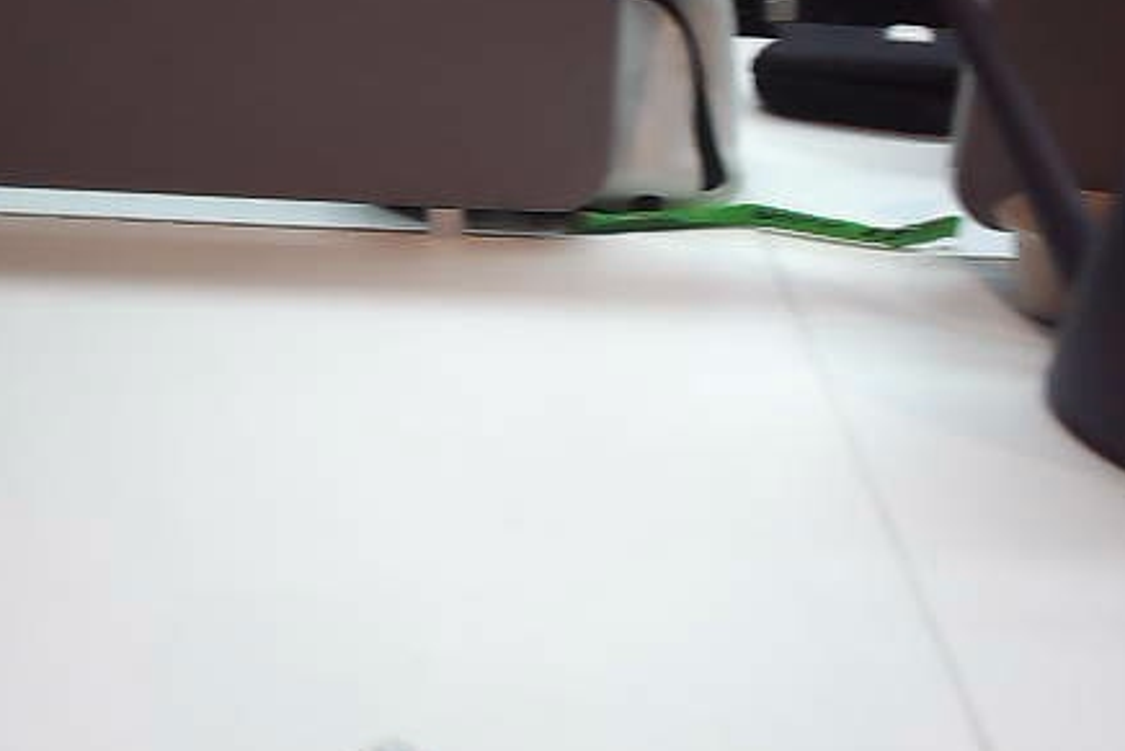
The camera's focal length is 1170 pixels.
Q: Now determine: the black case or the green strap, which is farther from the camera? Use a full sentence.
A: Out of the black case and the green strap, the one further from the camera is the black case.
